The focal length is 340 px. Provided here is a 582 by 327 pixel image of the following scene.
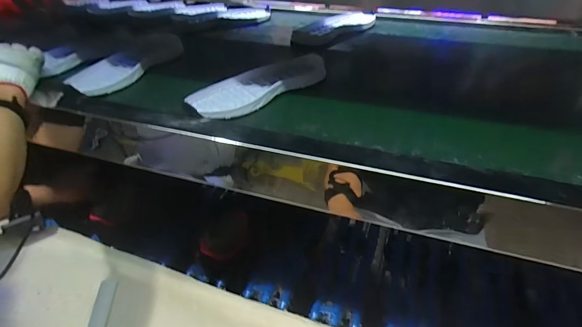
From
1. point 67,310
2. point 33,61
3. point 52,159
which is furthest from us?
point 52,159

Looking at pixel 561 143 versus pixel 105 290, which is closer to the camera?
pixel 561 143

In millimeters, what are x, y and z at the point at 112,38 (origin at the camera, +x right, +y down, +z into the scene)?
(-374, -262, 719)

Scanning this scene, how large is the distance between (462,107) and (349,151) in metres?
0.615

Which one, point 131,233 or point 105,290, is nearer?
point 105,290

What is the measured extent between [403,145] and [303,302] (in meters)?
0.451

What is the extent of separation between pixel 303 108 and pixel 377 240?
38.2 centimetres

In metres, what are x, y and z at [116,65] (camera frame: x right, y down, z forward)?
(-0.335, -0.188, 0.659)

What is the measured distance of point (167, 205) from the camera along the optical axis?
2.557 feet

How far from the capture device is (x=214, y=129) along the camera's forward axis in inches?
18.88

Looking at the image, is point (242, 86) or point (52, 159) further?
point (52, 159)

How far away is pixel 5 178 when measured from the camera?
1.359 ft

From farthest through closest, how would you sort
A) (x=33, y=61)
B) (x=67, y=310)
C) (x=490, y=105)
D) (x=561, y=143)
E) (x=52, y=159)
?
(x=490, y=105) > (x=52, y=159) > (x=67, y=310) > (x=33, y=61) > (x=561, y=143)

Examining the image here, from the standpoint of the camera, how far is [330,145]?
459mm

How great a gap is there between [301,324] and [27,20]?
1.174 metres

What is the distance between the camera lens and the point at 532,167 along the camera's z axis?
0.418 metres

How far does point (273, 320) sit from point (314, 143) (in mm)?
309

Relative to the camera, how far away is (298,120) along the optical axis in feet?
1.732

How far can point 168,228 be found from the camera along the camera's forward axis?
78.7cm

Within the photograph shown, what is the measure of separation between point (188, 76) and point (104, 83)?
0.476ft

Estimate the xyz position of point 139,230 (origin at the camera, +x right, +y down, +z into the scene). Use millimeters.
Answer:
(-357, 159, 810)

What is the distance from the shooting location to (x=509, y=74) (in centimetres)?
86.0

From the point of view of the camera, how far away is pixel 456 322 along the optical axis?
2.083 ft
